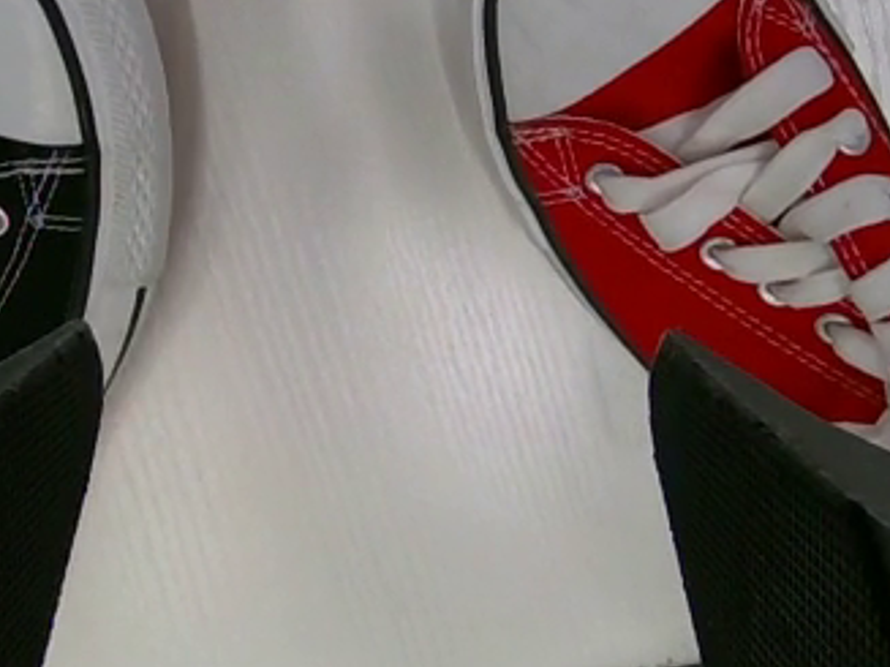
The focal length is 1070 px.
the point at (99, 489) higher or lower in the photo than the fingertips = lower
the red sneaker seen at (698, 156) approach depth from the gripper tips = 8.7 cm
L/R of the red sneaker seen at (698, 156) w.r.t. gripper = right
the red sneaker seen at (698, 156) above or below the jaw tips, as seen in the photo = above
